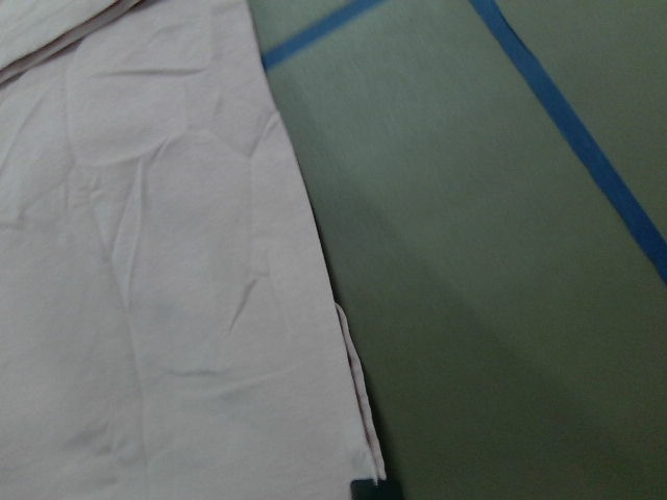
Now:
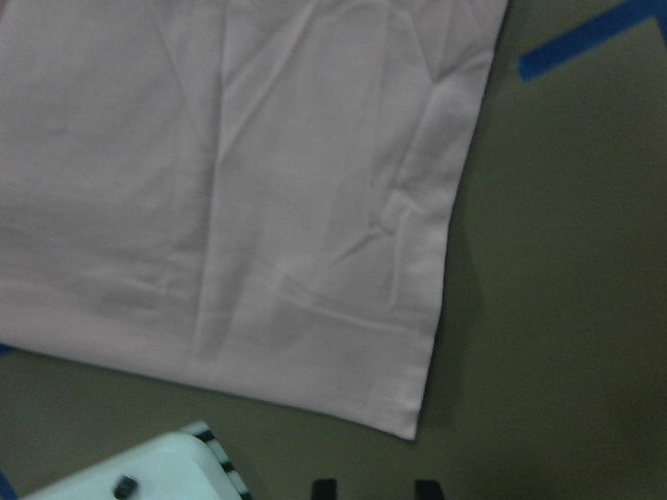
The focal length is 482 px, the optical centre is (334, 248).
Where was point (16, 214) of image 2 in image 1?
out of view
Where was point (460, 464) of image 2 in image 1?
out of view
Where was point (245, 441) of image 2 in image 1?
out of view
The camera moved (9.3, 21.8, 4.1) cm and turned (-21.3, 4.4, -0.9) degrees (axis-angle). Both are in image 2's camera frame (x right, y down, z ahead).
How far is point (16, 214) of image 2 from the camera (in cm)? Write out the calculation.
Same point in image 1: out of view, so can't triangulate
Estimated depth ≈ 23.4 cm
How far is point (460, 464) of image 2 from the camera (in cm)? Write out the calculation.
Same point in image 1: out of view, so can't triangulate
Estimated depth ≈ 23.3 cm
